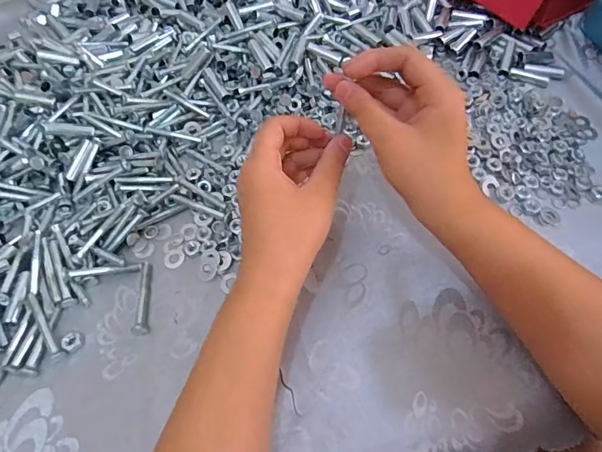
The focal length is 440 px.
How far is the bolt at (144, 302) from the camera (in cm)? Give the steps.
Endpoints: (145, 262), (141, 335)
True span ≈ 5.6 cm
Span in pixels = √((145 - 141)² + (335 - 262)²) = 73 px
Distance from the camera = focal length · true span / span in pixels = 440 · 5.6 / 73 = 33.8 cm
